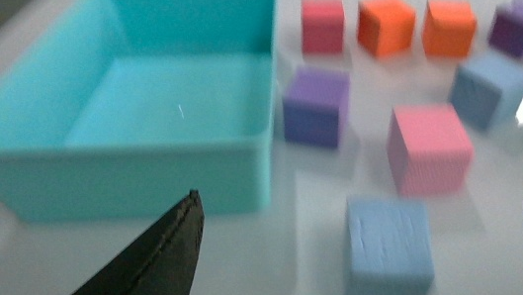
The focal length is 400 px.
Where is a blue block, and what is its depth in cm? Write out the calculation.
Pixel: (390, 271)
Opposite edges: (346, 253), (431, 256)
Span in the image = sqrt((431 - 346)^2 + (256 - 253)^2) = 85 px
Physical span: about 5.7 cm
Depth = focal length * physical span / span in the image = 400 * 5.7 / 85 = 26.8 cm
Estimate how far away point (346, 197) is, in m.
0.38
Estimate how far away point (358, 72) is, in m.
0.54
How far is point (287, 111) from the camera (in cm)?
39.9
